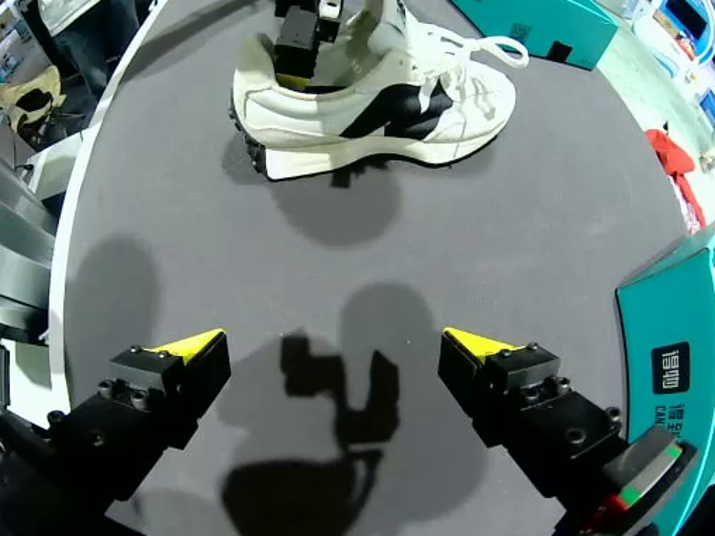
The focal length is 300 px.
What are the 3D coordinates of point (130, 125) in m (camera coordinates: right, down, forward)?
(-0.293, -0.174, 0.269)

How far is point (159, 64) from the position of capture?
0.30 m

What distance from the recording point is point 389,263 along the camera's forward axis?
0.24 meters

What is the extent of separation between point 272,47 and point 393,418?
29.5cm

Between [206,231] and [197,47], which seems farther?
[197,47]

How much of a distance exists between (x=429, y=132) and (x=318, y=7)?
16.0 centimetres

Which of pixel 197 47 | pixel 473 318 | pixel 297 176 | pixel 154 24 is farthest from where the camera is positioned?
pixel 154 24

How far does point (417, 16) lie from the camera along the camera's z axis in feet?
1.18

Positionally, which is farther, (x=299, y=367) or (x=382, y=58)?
(x=299, y=367)

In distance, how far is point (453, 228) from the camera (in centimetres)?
25.6

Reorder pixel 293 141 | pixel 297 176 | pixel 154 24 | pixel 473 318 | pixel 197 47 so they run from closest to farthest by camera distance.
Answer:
pixel 293 141, pixel 473 318, pixel 297 176, pixel 197 47, pixel 154 24

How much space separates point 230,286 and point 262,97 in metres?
0.15

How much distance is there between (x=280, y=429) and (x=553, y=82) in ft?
1.93

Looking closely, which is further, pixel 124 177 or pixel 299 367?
pixel 124 177

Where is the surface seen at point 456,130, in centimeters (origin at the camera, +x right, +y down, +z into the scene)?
(9.4, -12.3, 24.3)

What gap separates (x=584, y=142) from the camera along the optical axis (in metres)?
0.31

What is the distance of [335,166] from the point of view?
0.26 meters

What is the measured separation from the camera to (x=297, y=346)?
0.22m

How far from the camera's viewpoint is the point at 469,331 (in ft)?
0.76

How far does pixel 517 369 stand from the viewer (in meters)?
0.07

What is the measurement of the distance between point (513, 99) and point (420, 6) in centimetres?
31.7

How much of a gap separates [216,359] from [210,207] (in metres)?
0.19

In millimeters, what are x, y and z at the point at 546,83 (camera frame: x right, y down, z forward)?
(312, -276, 337)
